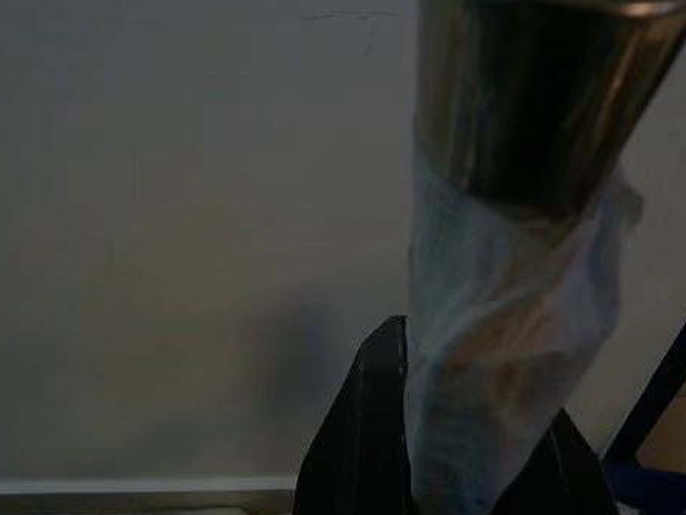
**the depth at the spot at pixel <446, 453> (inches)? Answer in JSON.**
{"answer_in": 2.3}

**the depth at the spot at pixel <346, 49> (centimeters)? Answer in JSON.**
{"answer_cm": 29.4}

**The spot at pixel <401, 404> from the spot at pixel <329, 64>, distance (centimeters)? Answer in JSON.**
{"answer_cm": 25.2}

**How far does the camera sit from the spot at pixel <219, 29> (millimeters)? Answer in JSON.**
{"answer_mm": 289}

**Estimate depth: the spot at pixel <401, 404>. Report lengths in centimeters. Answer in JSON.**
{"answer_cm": 7.2}

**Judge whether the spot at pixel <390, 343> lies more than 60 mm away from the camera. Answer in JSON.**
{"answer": true}

